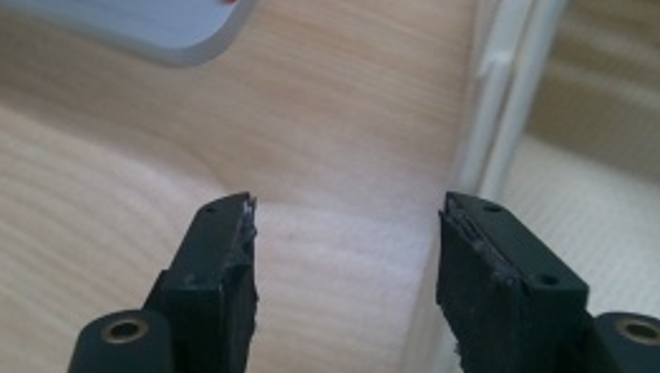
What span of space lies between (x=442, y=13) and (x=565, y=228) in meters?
0.103

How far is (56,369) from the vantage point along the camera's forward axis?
19.2cm

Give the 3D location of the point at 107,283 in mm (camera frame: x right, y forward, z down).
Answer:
(-85, 204, 37)

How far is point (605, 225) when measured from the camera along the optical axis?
18.8 cm

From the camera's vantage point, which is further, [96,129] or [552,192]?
[96,129]

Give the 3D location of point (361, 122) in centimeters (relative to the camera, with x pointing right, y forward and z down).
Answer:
(1.2, 21.8, -2.5)

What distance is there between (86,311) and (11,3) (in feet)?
0.560

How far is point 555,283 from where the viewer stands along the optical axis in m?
0.075

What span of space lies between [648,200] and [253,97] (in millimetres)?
151

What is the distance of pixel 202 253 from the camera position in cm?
8.2

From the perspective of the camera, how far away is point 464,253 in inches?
3.54

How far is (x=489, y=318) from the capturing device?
0.081m

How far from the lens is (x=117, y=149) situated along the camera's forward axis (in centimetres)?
22.9

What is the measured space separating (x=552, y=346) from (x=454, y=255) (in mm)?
25

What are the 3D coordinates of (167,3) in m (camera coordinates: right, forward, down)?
(-0.073, 0.246, -0.082)

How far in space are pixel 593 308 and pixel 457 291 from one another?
107 millimetres

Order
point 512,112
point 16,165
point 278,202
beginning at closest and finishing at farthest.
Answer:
point 512,112, point 278,202, point 16,165

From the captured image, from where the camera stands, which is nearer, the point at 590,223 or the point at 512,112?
the point at 512,112

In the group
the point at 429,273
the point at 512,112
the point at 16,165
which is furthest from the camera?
the point at 16,165

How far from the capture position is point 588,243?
18.6cm

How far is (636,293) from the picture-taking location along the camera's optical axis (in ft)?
0.583

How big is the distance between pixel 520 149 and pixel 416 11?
7.7 cm

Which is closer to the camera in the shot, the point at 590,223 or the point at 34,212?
the point at 590,223
